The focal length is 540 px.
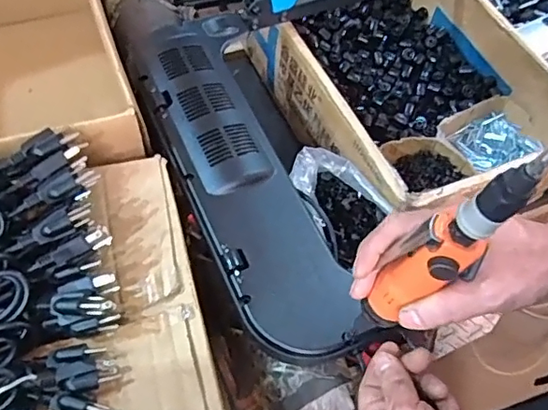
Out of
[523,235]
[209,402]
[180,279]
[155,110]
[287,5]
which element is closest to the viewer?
[523,235]

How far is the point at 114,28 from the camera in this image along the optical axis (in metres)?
0.801

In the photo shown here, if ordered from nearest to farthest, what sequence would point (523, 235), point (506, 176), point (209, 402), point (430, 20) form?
1. point (506, 176)
2. point (523, 235)
3. point (209, 402)
4. point (430, 20)

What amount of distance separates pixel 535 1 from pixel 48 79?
0.949 meters

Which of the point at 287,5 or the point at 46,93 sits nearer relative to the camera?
the point at 287,5

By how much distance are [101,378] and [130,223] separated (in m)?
0.162

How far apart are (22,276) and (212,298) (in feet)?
0.696

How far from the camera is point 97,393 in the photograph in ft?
1.601

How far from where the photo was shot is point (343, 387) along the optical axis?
0.570 m

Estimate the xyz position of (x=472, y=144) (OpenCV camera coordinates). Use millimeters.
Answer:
(333, -102, 911)

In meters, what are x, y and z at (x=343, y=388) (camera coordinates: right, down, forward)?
(0.073, 0.193, 0.570)

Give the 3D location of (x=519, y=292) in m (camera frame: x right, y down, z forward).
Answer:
(0.170, 0.061, 0.377)

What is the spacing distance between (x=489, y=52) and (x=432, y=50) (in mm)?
103

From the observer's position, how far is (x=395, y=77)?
0.962 meters

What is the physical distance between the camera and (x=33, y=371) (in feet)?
1.595

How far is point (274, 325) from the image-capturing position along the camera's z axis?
21.04 inches

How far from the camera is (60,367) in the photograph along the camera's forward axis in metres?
0.489

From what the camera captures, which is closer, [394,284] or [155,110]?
[394,284]

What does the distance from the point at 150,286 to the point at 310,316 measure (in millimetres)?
165

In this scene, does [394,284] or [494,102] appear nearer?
[394,284]

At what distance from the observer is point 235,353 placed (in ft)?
1.982

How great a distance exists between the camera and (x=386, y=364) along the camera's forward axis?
0.495 meters

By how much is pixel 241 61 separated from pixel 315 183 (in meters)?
0.432
